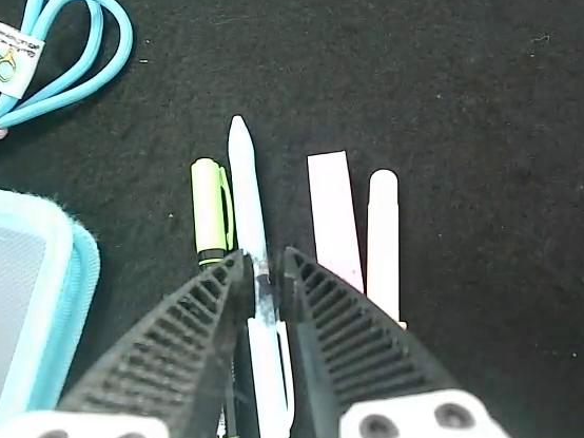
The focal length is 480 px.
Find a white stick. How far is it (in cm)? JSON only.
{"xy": [383, 235], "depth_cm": 19.5}
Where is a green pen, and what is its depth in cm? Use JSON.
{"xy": [211, 210], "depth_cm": 19.9}
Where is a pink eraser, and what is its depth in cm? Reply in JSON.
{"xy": [333, 214], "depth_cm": 19.6}
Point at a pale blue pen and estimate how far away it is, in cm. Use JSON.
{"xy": [248, 182], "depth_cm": 20.0}
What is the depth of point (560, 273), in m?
0.19
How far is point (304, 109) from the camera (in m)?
0.22
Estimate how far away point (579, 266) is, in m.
0.19
